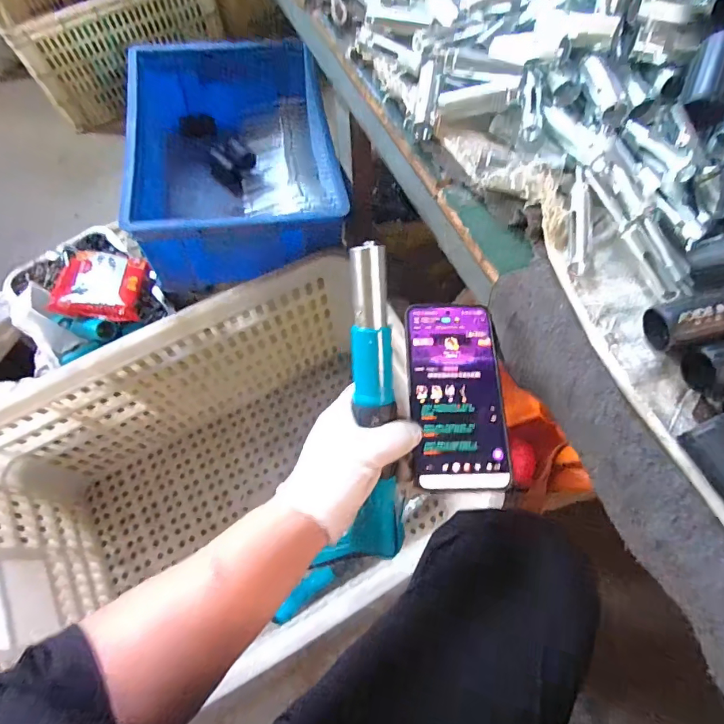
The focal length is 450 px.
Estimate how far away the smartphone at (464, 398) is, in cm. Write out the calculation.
Opposite edges: (454, 305), (462, 490)
Real size across the line of sight ≈ 15.6 cm
Size in pixels = √((462 − 454)² + (490 − 305)²) = 185 px
Depth = focal length × real size ÷ size in pixels = 450 × 15.6 ÷ 185 = 37.9 cm
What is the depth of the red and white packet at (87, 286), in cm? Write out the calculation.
Opposite edges: (52, 288), (143, 287)
Real size across the line of sight ≈ 13.6 cm
Size in pixels = √((143 − 52)² + (288 − 287)²) = 91 px
Depth = focal length × real size ÷ size in pixels = 450 × 13.6 ÷ 91 = 67.3 cm
